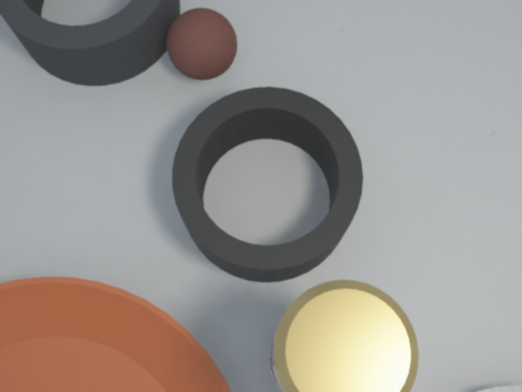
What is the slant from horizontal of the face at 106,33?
0°
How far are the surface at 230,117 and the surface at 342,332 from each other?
0.15 m
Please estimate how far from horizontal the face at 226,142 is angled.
90°
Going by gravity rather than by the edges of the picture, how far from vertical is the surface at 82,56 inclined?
0°
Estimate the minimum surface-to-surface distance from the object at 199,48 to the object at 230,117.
0.03 m
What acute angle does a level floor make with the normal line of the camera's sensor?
74°
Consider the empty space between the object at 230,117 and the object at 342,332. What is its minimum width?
0.02 m
